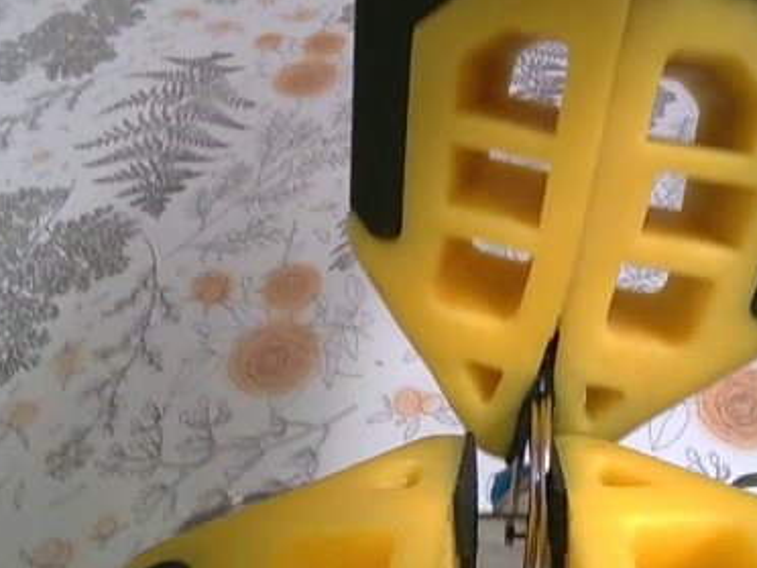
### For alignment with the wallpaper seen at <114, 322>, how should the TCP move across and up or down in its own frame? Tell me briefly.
Shift 7.0 inches to the left and 5.8 inches down.

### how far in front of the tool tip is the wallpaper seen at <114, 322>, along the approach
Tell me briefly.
The wallpaper seen at <114, 322>: 9.0 inches.

